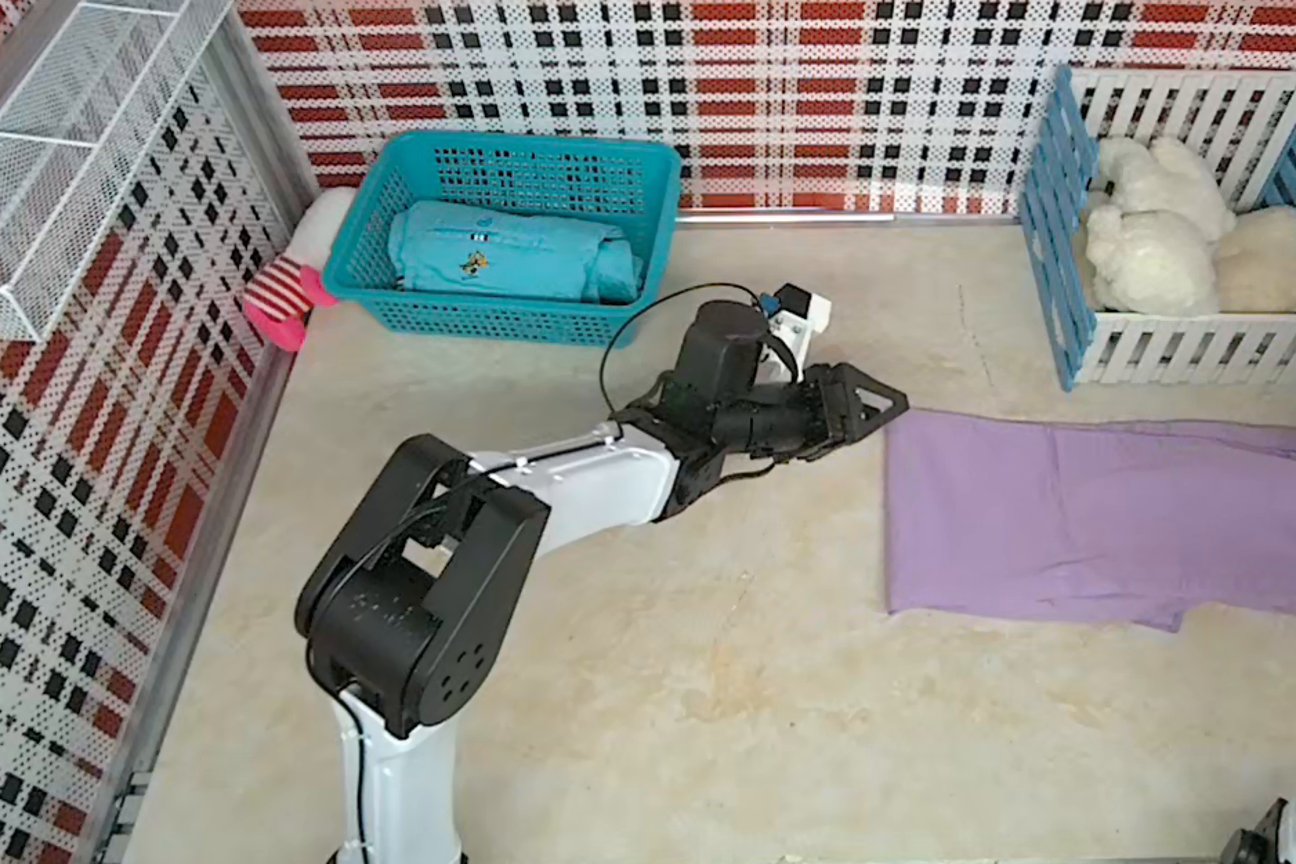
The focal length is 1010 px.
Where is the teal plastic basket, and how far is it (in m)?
(529, 239), 1.097 m
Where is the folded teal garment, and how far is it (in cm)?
(532, 250), 109.4 cm
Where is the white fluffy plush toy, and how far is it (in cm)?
(1161, 216), 101.8 cm
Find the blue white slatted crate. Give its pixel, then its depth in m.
(1292, 140), 1.152 m
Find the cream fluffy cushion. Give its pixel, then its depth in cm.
(1270, 261), 107.6 cm
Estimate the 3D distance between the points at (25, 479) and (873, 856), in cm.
73.1
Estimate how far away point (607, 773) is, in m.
0.842
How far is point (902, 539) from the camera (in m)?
0.944
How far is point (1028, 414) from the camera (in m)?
1.079
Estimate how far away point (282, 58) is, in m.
1.113
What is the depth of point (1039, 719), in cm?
86.3
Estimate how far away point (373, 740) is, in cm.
54.6
